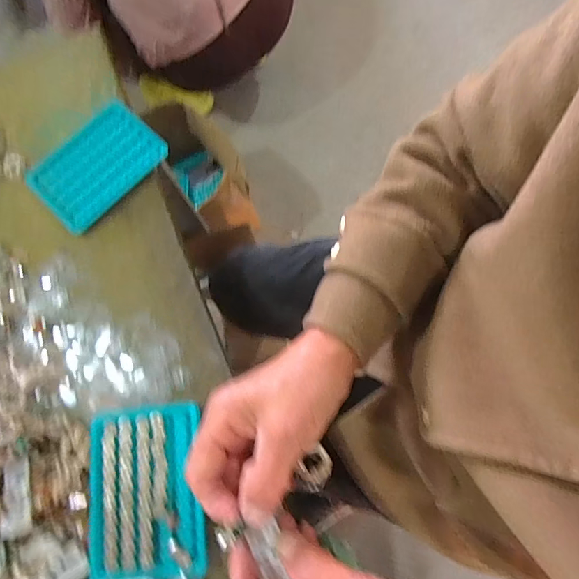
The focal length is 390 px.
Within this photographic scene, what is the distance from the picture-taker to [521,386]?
0.225 metres

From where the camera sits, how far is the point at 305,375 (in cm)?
23.4

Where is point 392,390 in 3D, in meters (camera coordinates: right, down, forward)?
(0.098, 0.096, 0.372)

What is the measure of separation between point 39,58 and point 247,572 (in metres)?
1.811

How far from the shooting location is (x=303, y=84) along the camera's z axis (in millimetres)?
1245

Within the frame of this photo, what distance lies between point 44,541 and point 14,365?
0.486 feet

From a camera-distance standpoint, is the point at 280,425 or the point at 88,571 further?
the point at 88,571

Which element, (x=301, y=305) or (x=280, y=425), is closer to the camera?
(x=280, y=425)

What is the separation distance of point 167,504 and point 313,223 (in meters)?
0.953

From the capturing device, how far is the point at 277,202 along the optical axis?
117.4 cm

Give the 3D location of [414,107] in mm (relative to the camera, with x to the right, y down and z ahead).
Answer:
(415, -608, 1298)

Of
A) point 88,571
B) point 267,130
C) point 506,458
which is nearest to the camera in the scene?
point 506,458

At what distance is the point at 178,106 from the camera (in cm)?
92.9

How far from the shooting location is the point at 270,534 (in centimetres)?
24.1

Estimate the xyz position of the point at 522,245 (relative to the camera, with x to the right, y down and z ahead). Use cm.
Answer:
(11.3, -2.1, 18.9)

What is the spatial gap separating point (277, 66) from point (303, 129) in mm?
204

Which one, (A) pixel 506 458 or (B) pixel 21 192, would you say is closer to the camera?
(A) pixel 506 458

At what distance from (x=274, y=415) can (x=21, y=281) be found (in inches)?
12.12

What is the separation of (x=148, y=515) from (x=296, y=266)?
10.95 inches

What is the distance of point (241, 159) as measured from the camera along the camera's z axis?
1.168m

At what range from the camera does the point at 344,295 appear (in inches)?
10.02

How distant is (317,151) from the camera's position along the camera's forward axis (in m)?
1.285

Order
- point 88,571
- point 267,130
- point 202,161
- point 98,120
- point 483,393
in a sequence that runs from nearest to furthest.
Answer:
point 483,393
point 88,571
point 98,120
point 202,161
point 267,130
